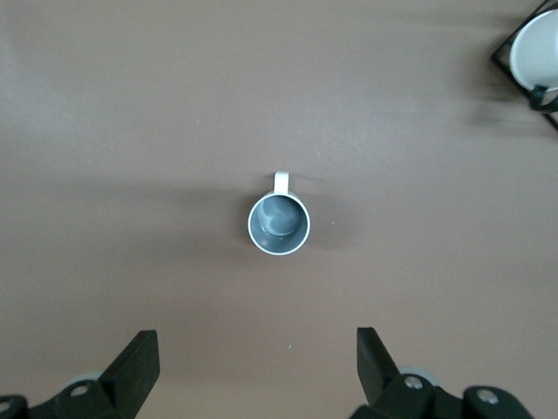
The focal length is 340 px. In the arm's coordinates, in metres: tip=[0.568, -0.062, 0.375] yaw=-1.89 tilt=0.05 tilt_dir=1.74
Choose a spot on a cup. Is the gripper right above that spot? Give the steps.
Cup: at (280, 217)
Going straight down, the gripper lands at: (282, 216)
Offset right in the image: about -0.003 m
Offset up in the image: about -0.002 m
Image right, in the arm's axes = (cos(yaw), sin(yaw)) = (cos(-1.89), sin(-1.89)) = (-0.314, -0.949)
Image up, in the arm's axes = (-sin(yaw), cos(yaw)) = (0.949, -0.314)
Move = offset right * image right + offset up * image up = -0.003 * (-0.314, -0.949) + (-0.002) * (0.949, -0.314) = (-0.001, 0.003) m
New position = tip + move = (0.568, -0.062) + (-0.001, 0.003) = (0.567, -0.059) m
Distance to move = sqrt((-0.001)^2 + 0.003^2) = 0.003 m
Lined up (within 0.02 m)? 0.003 < 0.02, so yes
